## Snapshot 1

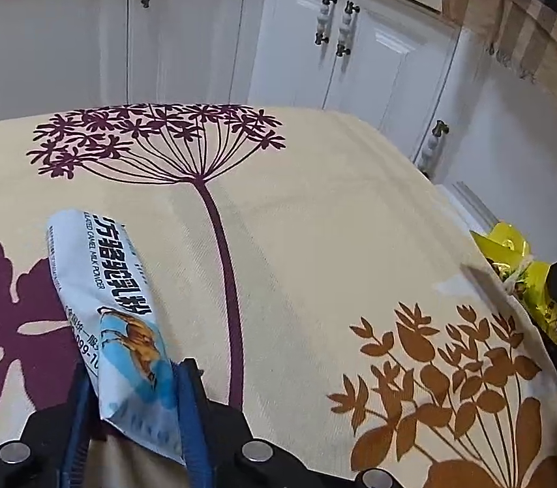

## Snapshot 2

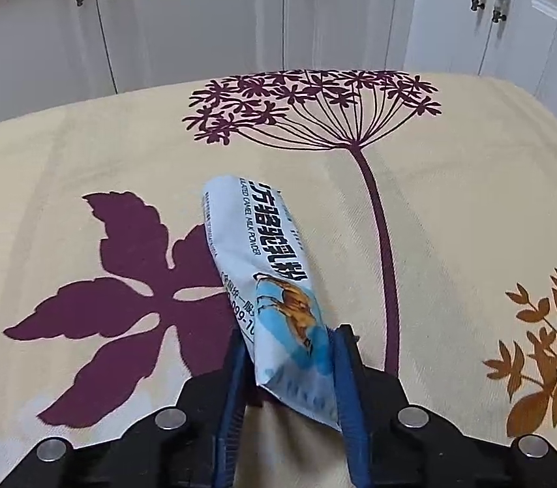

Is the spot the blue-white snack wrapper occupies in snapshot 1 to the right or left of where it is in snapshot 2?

Left.

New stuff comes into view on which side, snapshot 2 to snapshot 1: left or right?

Right.

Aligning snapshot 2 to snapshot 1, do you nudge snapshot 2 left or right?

Left.

